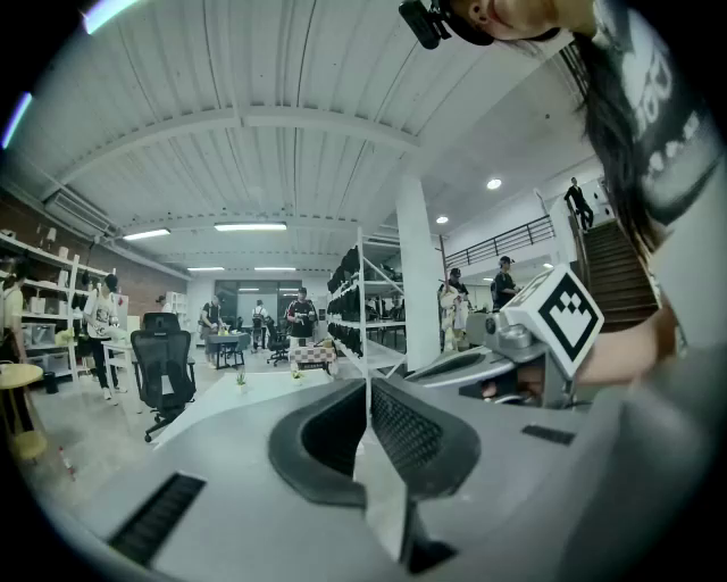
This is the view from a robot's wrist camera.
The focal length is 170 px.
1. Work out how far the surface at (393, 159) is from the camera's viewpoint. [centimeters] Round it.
Around 181 cm
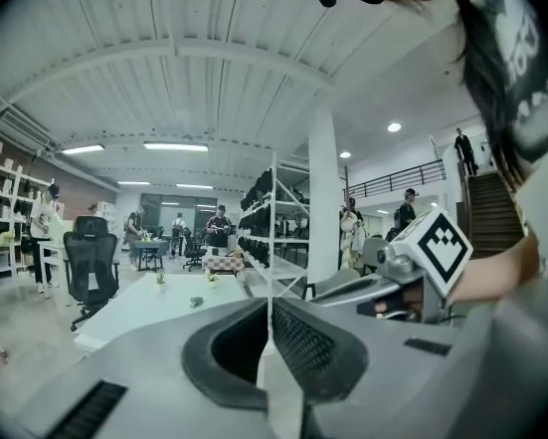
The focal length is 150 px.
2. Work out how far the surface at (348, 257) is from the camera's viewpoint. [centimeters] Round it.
Around 161 cm
